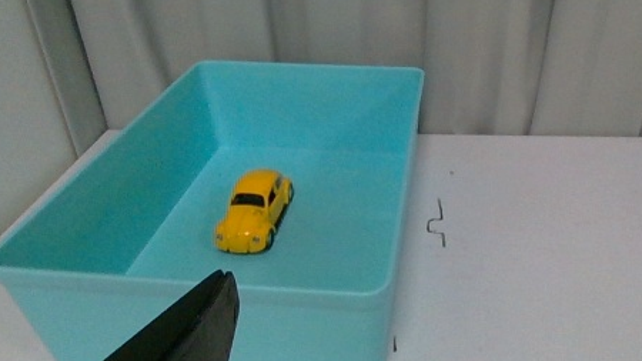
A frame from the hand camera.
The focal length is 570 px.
lateral correction for the turquoise bin at pixel [363, 307]:
Left.
claw tip to the yellow beetle toy at pixel [254, 210] distance:
39.3 cm.
Hand cam up/down from the tool axis for the turquoise bin at pixel [363, 307]:
Down.
the turquoise bin at pixel [363, 307] approach depth from the gripper tips:
15.3 cm.
